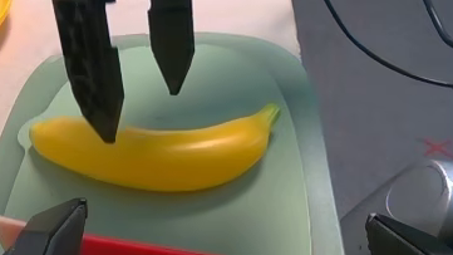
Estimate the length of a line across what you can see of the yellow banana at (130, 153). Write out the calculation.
Actual size ~ 12.9 cm
Endpoints: (47, 158), (266, 145)
Apparent size = sqrt((266 - 47)**2 + (158 - 145)**2) = 219 px
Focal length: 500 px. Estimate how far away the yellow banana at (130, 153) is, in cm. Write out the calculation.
Distance = focal length * actual size / apparent size = 500 * 12.9 / 219 = 29.5 cm
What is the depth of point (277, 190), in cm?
27.6
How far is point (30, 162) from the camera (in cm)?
30.7
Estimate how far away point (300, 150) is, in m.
0.294
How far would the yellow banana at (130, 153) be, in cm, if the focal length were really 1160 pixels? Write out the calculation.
Distance = focal length * actual size / apparent size = 1160 * 12.9 / 219 = 68.3 cm
